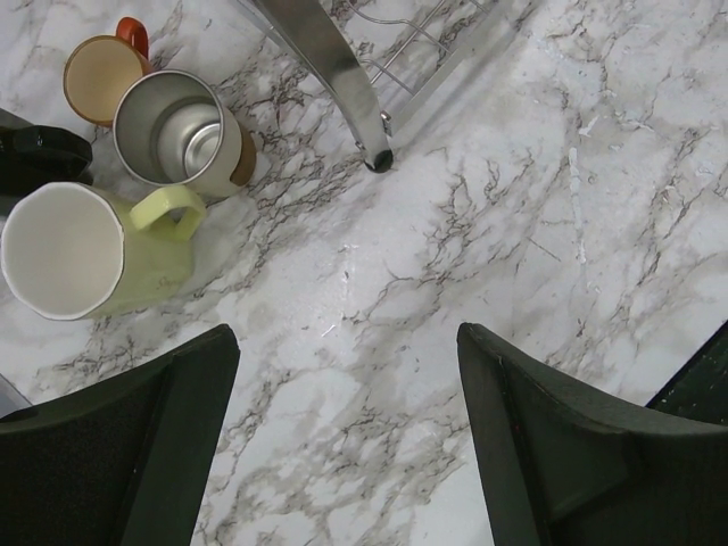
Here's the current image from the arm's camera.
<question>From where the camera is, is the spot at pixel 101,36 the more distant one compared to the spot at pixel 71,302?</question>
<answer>Yes</answer>
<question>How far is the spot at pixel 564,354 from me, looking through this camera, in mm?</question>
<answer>The camera is 346 millimetres from the spot at pixel 564,354.</answer>
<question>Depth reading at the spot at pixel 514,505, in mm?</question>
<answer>About 95 millimetres from the camera.</answer>
